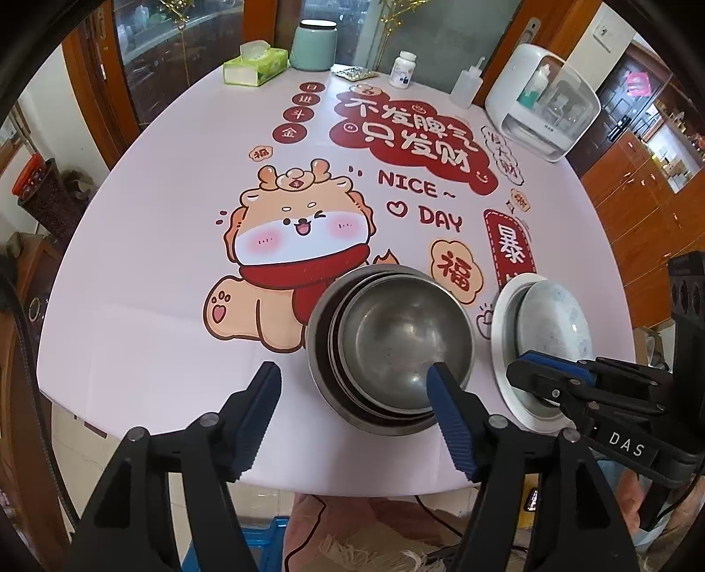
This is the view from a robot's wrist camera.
* **d(the white appliance @ [542, 104], the squeeze bottle @ [467, 86]) (meters):** 0.21
* **distance point [313, 76] to the pale patterned plate @ [555, 326] (meters):** 0.71
* **point [538, 338] distance from the round table @ [132, 308] (meters):** 0.51
